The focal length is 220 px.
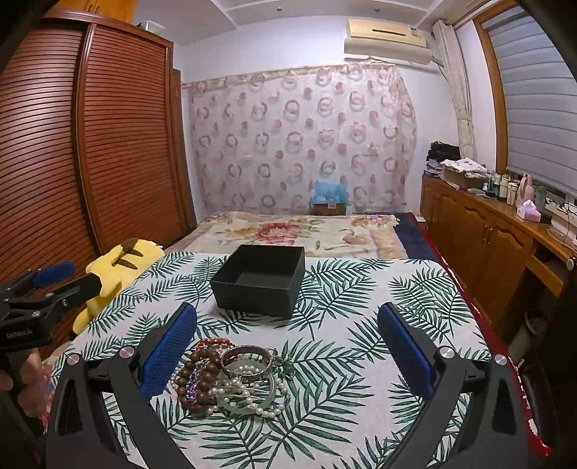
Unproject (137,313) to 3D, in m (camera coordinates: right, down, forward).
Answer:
(-0.280, 0.131, 0.332)

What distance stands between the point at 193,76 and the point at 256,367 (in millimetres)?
2727

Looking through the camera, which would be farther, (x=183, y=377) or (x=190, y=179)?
(x=190, y=179)

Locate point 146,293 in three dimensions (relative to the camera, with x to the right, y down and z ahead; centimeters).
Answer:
(-29.4, 10.5, 38.8)

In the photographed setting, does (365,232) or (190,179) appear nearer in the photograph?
(365,232)

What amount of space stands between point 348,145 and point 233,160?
3.828 ft

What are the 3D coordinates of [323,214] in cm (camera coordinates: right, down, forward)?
(33.0, -26.1, 200.7)

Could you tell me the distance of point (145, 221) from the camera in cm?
105.2

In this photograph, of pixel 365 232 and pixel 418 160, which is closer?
pixel 365 232

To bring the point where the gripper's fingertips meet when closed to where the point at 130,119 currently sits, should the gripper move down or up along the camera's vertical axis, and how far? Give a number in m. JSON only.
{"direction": "up", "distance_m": 0.692}

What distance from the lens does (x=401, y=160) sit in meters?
1.86

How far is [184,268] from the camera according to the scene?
0.47 metres

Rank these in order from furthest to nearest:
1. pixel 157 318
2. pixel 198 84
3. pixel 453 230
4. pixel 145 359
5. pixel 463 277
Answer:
pixel 198 84 > pixel 453 230 > pixel 463 277 > pixel 157 318 > pixel 145 359

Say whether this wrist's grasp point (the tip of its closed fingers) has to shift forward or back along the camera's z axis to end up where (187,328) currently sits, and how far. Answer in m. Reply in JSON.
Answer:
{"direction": "back", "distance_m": 0.033}

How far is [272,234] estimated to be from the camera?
4.342 feet

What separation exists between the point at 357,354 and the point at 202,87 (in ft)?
8.52

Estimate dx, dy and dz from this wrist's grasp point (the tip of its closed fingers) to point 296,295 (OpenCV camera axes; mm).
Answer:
(13, 45, 216)

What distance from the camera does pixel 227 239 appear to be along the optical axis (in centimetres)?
127.3

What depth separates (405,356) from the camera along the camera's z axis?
7.4 cm

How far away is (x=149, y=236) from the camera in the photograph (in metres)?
1.09

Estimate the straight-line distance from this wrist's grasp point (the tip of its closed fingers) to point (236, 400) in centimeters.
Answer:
15.9

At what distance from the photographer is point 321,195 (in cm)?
210.4

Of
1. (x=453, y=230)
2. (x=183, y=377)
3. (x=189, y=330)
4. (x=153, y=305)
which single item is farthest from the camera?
(x=453, y=230)

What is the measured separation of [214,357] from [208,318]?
104 mm

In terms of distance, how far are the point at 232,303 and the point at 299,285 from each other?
113 millimetres

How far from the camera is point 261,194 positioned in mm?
2261

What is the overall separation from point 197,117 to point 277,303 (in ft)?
7.87
